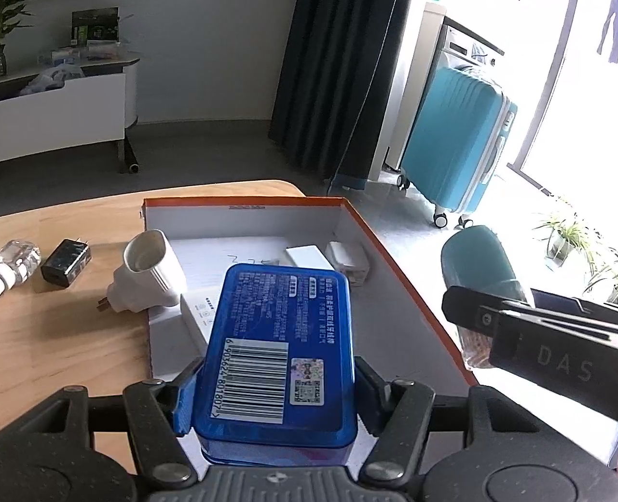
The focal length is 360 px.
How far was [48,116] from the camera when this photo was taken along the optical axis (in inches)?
32.81

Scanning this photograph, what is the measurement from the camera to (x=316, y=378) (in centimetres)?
11.8

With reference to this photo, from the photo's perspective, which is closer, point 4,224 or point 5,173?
point 4,224

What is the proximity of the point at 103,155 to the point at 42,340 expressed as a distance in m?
1.31

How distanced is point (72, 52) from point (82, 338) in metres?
1.22

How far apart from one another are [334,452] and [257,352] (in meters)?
0.04

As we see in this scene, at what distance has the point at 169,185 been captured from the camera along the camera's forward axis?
119.4 cm

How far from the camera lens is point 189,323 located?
0.27 metres

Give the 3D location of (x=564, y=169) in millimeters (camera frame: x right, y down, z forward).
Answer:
(1842, -631, 2069)

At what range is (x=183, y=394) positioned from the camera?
0.326 feet

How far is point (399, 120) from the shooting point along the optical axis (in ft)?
5.43

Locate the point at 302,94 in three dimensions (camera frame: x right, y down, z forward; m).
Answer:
(-0.018, -0.639, 1.378)

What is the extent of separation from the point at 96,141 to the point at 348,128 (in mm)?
851

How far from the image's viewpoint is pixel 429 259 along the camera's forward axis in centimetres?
120.2

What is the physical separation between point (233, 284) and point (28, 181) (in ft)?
4.55

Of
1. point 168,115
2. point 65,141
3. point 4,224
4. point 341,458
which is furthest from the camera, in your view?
point 168,115

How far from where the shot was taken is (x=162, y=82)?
137.1cm

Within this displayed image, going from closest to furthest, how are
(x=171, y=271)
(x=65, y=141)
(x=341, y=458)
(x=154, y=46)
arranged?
(x=341, y=458) → (x=171, y=271) → (x=65, y=141) → (x=154, y=46)

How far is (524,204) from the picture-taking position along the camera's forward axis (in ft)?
6.82

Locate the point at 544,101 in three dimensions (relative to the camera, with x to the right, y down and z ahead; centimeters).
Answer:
(172.2, -111.6, 204.6)

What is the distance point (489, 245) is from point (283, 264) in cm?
21.4

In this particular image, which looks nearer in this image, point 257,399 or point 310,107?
point 257,399
